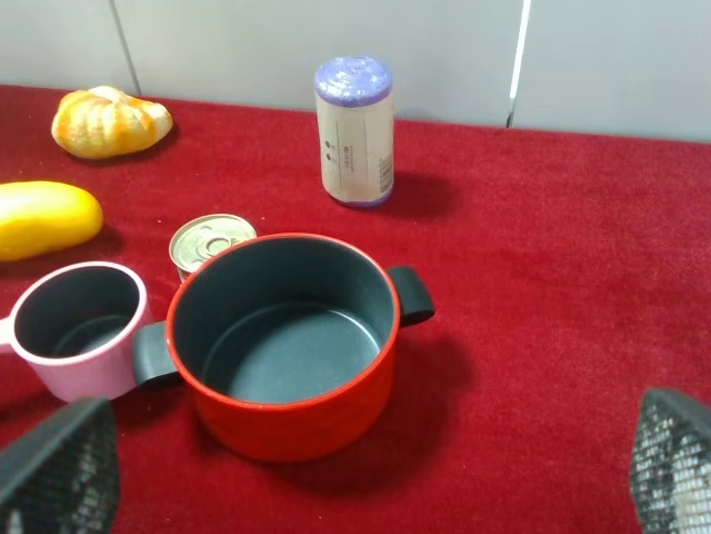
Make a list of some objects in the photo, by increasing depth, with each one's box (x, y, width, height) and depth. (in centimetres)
1. red pot: [134, 234, 300, 228], 48.3 cm
2. pink cup: [0, 261, 152, 141], 49.2 cm
3. white purple cylindrical container: [314, 57, 79, 150], 51.4 cm
4. metal tin can: [169, 214, 88, 67], 51.6 cm
5. yellow mango: [0, 181, 103, 80], 52.7 cm

